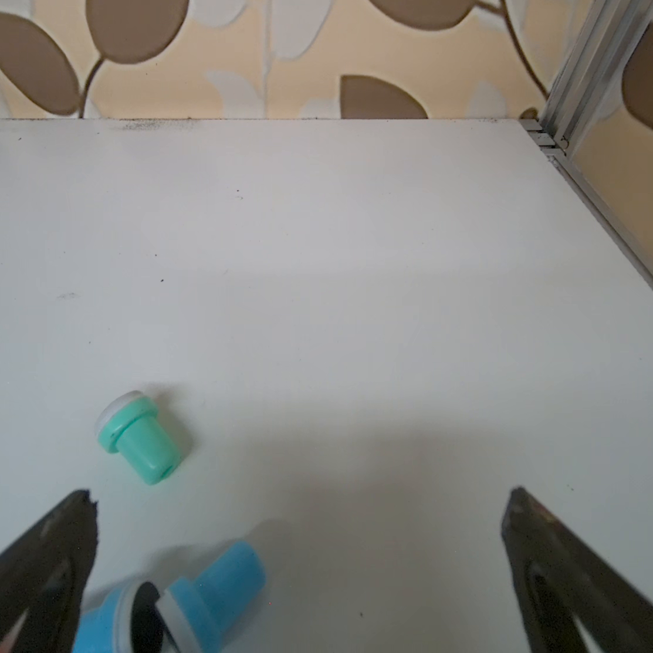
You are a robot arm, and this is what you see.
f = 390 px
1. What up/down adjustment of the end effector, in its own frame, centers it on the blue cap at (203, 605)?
Down by 55 mm.
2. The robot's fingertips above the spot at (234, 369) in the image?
No.
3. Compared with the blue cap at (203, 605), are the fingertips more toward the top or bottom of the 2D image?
Top.
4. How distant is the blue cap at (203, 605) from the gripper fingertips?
About 65 mm.
